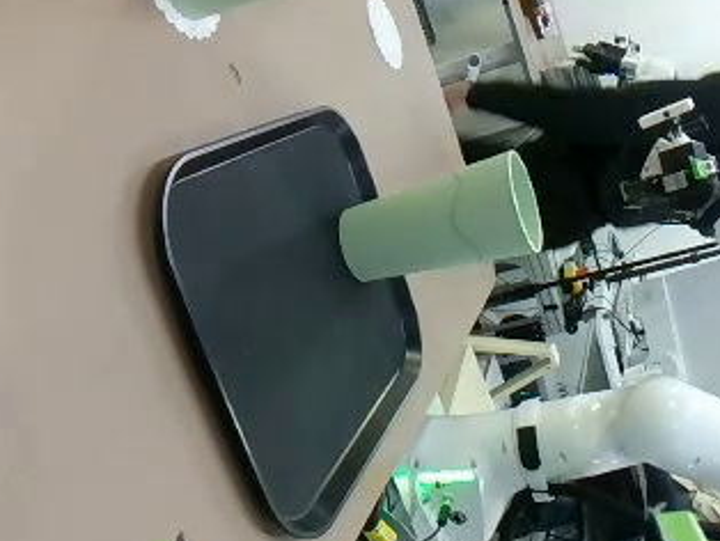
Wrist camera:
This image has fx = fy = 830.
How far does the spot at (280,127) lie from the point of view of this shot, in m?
0.619 m.
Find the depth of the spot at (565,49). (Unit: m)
2.479 m.
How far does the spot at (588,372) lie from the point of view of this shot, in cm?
258.7 cm.
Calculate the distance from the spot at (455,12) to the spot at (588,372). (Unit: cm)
131.6 cm.
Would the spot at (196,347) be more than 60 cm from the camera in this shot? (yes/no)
No.
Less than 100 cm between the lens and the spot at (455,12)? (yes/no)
No.
